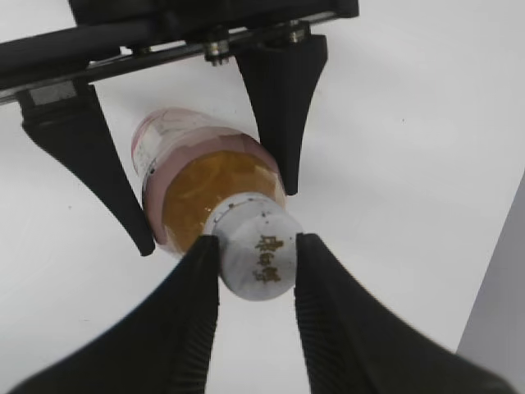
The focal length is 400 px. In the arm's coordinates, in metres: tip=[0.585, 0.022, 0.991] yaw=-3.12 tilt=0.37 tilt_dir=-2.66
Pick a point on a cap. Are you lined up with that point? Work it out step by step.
Cap: at (257, 253)
Where the gripper would land: (260, 266)
Gap right in the picture ≈ -0.001 m
Gap up in the picture ≈ 0.004 m
Picture right, in the arm's axes = (cos(yaw), sin(yaw)) = (cos(-3.12), sin(-3.12)) = (-1.000, -0.022)
Picture up, in the arm's axes = (-sin(yaw), cos(yaw)) = (0.022, -1.000)
Move = gap right × picture right + gap up × picture up = -0.001 × (-1.000, -0.022) + 0.004 × (0.022, -1.000) = (0.001, -0.004) m
New position = tip + move = (0.585, 0.022) + (0.001, -0.004) = (0.586, 0.018) m
Length of the move = √(0.001² + (-0.004)²) = 0.004 m
Lined up (within 0.02 m)? 0.004 < 0.02, so yes
